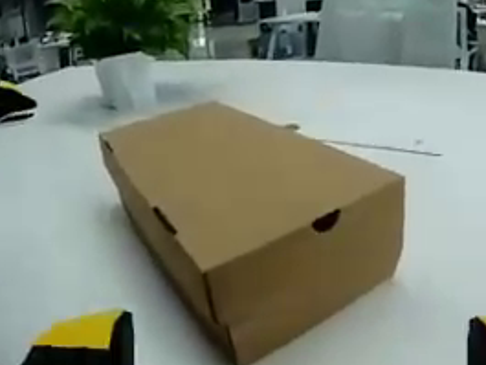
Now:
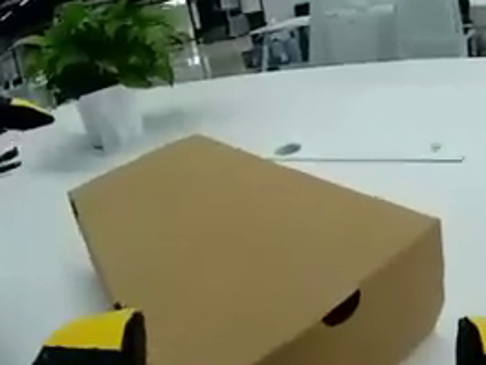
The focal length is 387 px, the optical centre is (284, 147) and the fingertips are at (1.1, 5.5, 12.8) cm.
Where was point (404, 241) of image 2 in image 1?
[375, 185]
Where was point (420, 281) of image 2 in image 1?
[385, 226]
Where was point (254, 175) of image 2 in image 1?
[261, 134]
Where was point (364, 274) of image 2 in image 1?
[341, 203]
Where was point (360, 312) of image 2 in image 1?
[337, 228]
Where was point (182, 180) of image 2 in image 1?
[203, 133]
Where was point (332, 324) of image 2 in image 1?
[318, 230]
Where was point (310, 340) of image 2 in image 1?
[302, 239]
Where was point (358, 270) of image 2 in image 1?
[337, 201]
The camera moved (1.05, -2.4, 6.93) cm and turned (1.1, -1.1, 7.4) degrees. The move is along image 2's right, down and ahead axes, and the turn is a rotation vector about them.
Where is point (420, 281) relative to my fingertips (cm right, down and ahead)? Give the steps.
Same point in image 1: (385, 226)
Lens distortion: too large to triangulate
Depth by eye ≈ 18.3 cm
Right of the camera ≈ 7.0 cm
Down from the camera ≈ 7.0 cm
Offset = (right, down, depth) - fingertips = (7.0, 7.0, 18.3) - (1.1, 5.5, 12.8) = (5.9, 1.5, 5.5) cm
Would closing now pinch that exact spot? no
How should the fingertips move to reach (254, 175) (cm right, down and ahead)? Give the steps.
Same point in image 1: (261, 134)
Lens distortion: small
Corrected for the turn = (261, 134) rotated by (-1.1, 1.1, -7.4) degrees = (267, 144)
Shift in y = 144 - 175 = -31 px
Pixels from centre = 144 - 147 = -3 px
Depth = (focal length × move down - pixels from centre × move ahead) / shift = (387 × (-2.4) - (-3) × 6.93) / (-31) = (-928.8 - (-20.79)) / (-31) = -908.01 / (-31) = 29.3 cm
Right of the camera = (x - centre x) × depth / focal length = (254 - 284) × 29.3 / 387 = -2.3 cm
Down from the camera = (y - centre y) × depth / focal length = (175 - 147) × 29.3 / 387 = 2.1 cm
Offset = (right, down, depth) - fingertips = (-2.3, 2.1, 29.3) - (1.1, 5.5, 12.8) = (-3.4, -3.4, 16.5) cm
Would closing now pinch that exact spot? no
